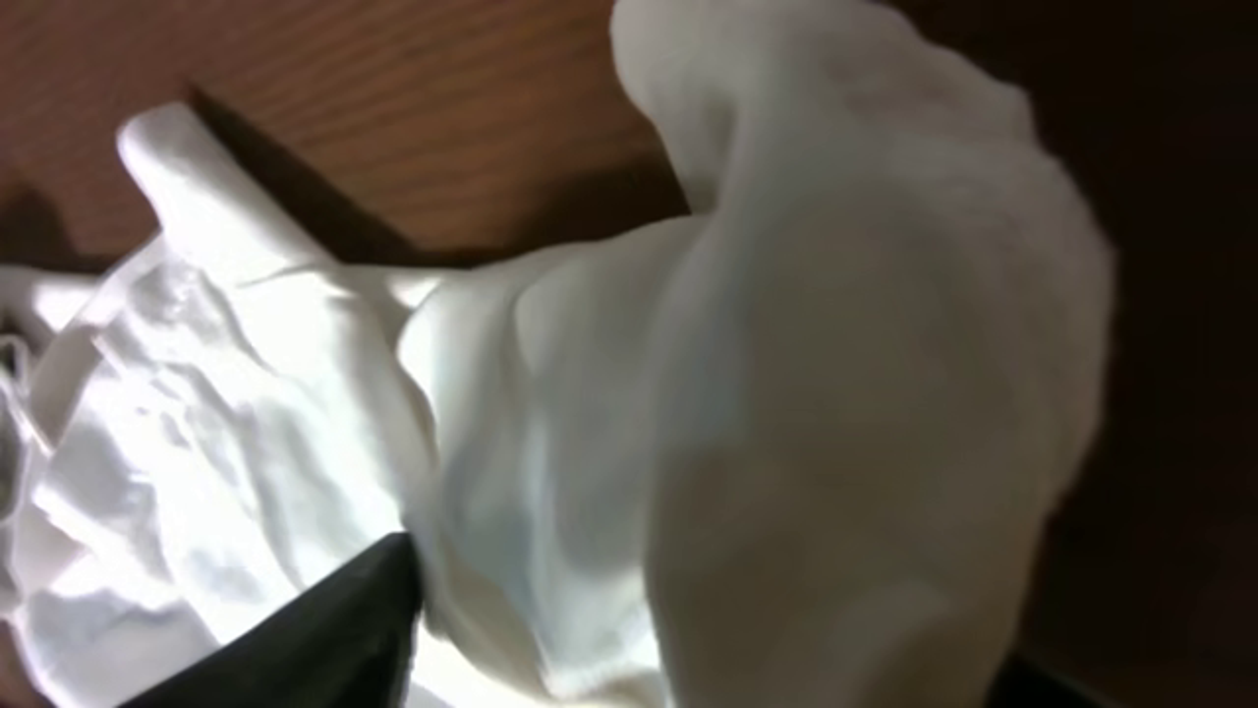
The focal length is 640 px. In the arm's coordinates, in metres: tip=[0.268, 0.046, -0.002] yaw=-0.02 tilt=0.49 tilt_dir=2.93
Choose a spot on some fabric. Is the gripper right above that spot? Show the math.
Fabric: pixel (714, 429)
Spot straight below the gripper: (621, 585)
Error right in the picture ≈ 0.017 m
Error up in the picture ≈ 0.036 m
Picture right, in the arm's axes = (cos(yaw), sin(yaw)) = (cos(-0.02), sin(-0.02)) = (1.000, -0.020)
Picture up, in the arm's axes = (-sin(yaw), cos(yaw)) = (0.020, 1.000)
Move = error right × picture right + error up × picture up = 0.017 × (1.000, -0.020) + 0.036 × (0.020, 1.000) = (0.018, 0.036) m
Target = tip + move = (0.268, 0.046) + (0.018, 0.036) = (0.286, 0.082) m
Length of the move = √(0.018² + 0.036²) = 0.040 m
Lined up (within 0.02 m)? 0.040 ≥ 0.02, so no
